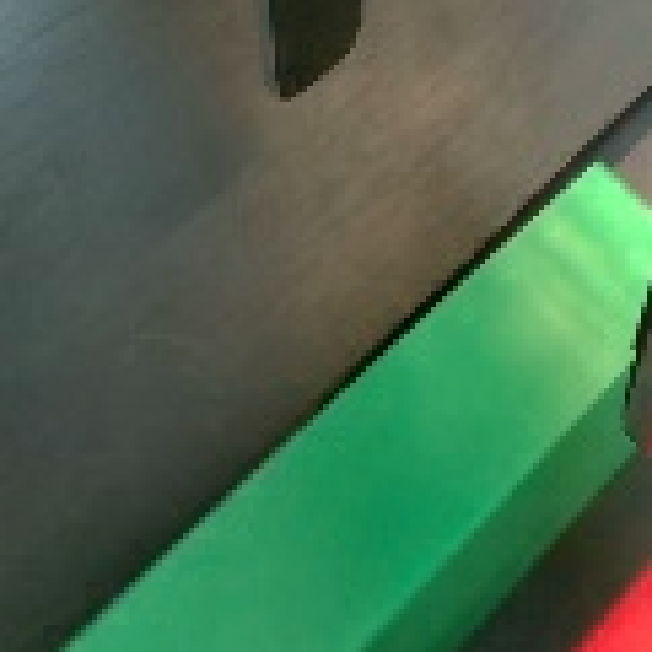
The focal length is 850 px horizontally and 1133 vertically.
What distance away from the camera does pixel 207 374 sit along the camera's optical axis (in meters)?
0.206

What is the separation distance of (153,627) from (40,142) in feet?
0.284

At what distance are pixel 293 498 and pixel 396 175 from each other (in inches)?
3.17

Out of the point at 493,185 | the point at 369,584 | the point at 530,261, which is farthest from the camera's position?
the point at 493,185

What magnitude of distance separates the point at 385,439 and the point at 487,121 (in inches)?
3.53

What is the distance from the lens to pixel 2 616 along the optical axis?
19.1cm

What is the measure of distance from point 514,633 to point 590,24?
0.137m

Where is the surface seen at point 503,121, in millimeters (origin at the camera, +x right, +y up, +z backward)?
(50, 43, -235)

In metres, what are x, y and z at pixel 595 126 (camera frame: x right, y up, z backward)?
(0.080, 0.044, -0.246)

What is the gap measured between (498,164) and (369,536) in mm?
102

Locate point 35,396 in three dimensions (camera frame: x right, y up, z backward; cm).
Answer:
(-6.4, -1.2, -19.4)

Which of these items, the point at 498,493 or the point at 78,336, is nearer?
the point at 498,493

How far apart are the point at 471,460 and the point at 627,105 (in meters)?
0.124

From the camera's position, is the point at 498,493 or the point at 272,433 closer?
the point at 498,493

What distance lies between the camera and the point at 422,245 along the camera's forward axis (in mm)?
226

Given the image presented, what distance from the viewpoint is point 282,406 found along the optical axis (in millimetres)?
212

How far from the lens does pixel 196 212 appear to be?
207mm

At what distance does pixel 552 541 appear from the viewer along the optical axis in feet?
0.646

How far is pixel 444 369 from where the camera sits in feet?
0.594

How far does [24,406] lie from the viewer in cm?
19.3

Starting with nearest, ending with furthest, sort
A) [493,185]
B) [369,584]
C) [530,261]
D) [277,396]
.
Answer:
1. [369,584]
2. [530,261]
3. [277,396]
4. [493,185]

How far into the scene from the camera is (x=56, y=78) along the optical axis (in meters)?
0.198

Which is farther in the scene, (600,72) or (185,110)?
(600,72)
